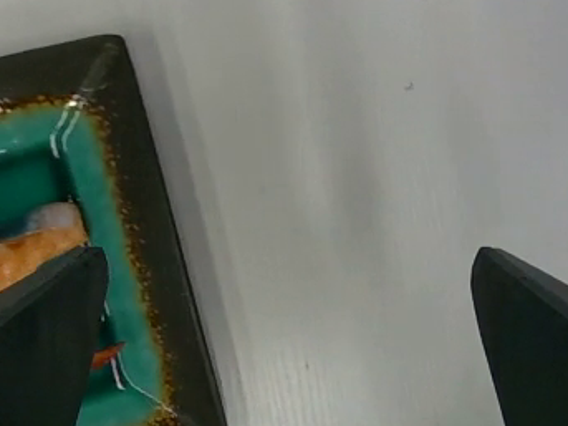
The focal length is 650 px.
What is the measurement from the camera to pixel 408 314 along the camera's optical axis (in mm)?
331

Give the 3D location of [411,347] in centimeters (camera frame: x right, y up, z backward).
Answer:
(6.5, -6.8, -33.2)

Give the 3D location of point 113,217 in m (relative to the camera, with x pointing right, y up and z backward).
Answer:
(-0.079, -0.002, -0.304)

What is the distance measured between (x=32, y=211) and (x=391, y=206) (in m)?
0.173

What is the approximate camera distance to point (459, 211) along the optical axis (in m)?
0.330

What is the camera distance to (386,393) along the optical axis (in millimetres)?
333

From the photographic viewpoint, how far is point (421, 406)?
13.18 inches

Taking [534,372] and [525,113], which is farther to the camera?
[525,113]

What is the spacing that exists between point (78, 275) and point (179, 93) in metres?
0.196

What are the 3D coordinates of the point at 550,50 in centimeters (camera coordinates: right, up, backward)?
(13.8, 8.4, -32.9)

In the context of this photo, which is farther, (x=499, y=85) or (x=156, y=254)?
(x=499, y=85)

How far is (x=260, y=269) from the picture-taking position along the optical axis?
1.065ft

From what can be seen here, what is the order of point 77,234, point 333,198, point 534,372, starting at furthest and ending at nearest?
point 333,198 → point 77,234 → point 534,372

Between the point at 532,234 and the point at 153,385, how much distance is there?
204 mm

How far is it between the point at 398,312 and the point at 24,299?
24.5cm

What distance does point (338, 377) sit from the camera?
13.02 inches

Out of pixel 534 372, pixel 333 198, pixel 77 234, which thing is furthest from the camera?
pixel 333 198

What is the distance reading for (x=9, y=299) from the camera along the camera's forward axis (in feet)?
0.367

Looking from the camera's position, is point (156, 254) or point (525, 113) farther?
point (525, 113)

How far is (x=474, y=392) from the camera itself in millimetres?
336

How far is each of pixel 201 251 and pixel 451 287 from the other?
12.8 centimetres

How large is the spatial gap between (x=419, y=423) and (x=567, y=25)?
0.219 metres

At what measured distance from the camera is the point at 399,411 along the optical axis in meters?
0.334
